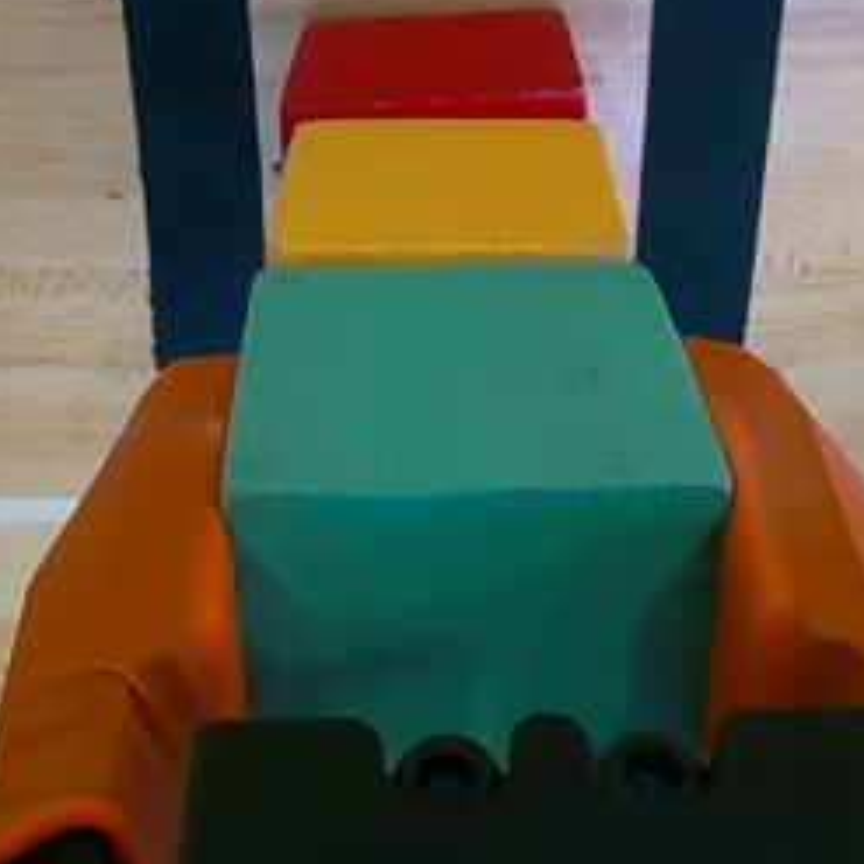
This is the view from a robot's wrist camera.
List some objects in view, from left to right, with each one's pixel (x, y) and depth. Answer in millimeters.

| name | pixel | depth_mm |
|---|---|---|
| yellow block | [355, 190] | 155 |
| red block | [508, 64] | 189 |

